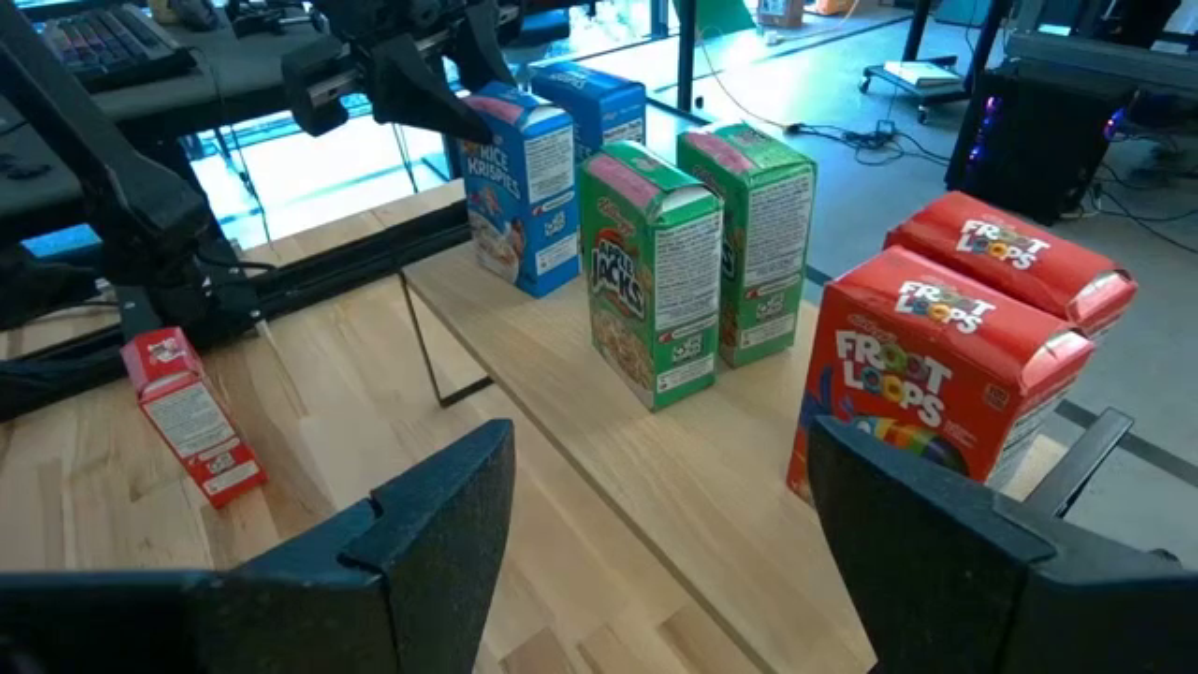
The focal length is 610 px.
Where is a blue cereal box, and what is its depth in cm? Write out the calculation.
Pixel: (517, 169)
Edges: (513, 89), (526, 291)
Size in the image = sqrt((526 - 513)^2 + (291 - 89)^2) = 202 px
Physical size ≈ 13.1 cm
Depth = focal length * physical size / size in the image = 610 * 13.1 / 202 = 39.6 cm
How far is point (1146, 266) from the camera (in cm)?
212.3
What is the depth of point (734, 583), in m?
0.26
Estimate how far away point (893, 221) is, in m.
2.37
